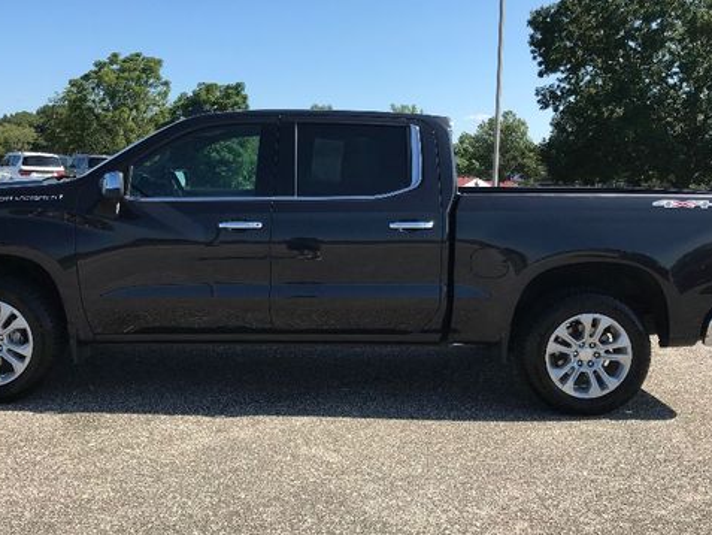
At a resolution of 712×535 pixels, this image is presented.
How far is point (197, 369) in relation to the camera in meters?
5.70

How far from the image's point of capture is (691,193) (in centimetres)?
487

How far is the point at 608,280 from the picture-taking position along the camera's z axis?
202 inches

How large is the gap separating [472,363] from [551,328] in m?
1.45

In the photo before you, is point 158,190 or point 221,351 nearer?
point 158,190

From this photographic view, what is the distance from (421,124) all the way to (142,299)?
6.92ft

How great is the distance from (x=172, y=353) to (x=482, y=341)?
104 inches

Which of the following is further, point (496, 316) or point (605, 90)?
point (605, 90)

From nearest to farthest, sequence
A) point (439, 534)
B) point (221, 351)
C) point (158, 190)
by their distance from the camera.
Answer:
1. point (439, 534)
2. point (158, 190)
3. point (221, 351)

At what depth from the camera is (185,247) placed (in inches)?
183

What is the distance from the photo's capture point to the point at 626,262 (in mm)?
4797

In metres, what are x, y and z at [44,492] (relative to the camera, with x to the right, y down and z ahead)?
(-1.46, 1.05, 3.49)

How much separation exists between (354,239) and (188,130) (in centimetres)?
129

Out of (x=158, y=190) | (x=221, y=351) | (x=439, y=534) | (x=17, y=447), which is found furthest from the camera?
(x=221, y=351)

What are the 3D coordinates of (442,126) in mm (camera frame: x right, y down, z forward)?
(562, -920, 4992)

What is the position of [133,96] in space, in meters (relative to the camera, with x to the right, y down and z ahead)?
(-16.04, -12.33, 53.99)

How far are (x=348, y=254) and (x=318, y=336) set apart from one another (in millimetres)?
565

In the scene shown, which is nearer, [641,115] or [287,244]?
[287,244]

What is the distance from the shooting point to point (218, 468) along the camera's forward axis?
12.6 feet

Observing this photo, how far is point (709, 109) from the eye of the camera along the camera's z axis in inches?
1435

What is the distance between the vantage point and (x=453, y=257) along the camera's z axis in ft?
15.6

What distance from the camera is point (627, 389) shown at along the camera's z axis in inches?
191

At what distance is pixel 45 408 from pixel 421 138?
2.94 metres
